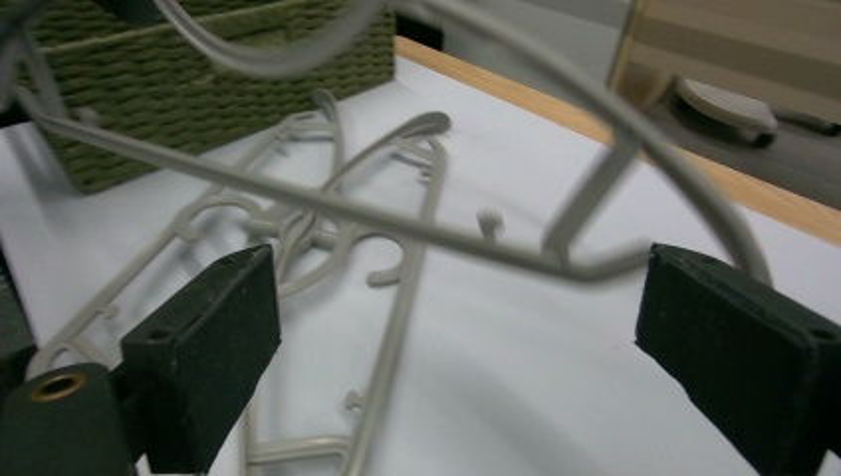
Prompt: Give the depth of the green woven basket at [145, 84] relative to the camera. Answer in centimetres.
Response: 37.7 centimeters

